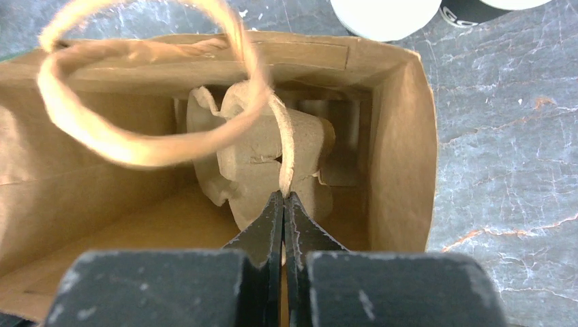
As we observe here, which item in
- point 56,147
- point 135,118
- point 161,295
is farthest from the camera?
point 135,118

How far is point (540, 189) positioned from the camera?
1.077 ft

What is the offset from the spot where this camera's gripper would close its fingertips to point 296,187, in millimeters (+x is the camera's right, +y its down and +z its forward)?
(7, -4, 20)

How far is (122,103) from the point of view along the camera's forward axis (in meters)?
0.238

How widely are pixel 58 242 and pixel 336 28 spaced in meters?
0.333

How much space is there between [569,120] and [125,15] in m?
0.543

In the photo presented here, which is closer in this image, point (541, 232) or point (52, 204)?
point (52, 204)

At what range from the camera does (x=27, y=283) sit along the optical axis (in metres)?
0.176

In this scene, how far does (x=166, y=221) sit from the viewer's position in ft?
0.861

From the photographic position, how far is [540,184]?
32.7cm

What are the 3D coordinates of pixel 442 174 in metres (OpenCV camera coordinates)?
(0.182, 0.012, 0.345)

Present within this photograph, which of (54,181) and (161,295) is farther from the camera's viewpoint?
(54,181)

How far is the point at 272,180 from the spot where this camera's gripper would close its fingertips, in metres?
0.066

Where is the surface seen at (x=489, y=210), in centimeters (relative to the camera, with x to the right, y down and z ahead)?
(23.6, 5.4, 34.2)

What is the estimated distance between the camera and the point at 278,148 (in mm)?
206

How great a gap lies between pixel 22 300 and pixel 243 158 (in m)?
0.150

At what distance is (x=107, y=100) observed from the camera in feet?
0.732

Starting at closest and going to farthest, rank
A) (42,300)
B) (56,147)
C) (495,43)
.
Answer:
(42,300), (56,147), (495,43)

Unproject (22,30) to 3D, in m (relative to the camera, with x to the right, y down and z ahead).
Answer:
(-0.379, -0.193, 0.420)

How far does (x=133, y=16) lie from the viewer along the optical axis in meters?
0.386

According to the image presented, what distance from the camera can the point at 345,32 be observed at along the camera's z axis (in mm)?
339

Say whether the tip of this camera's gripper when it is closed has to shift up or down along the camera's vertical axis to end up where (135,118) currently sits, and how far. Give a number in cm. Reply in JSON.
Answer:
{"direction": "up", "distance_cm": 5.7}

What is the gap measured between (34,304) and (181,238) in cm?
9.5

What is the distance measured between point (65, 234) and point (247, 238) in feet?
0.636

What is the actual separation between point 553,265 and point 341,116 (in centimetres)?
30.0

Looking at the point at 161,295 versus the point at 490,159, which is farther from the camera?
the point at 490,159

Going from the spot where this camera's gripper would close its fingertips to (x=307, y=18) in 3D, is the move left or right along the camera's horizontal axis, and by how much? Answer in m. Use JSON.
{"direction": "right", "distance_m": 0.025}
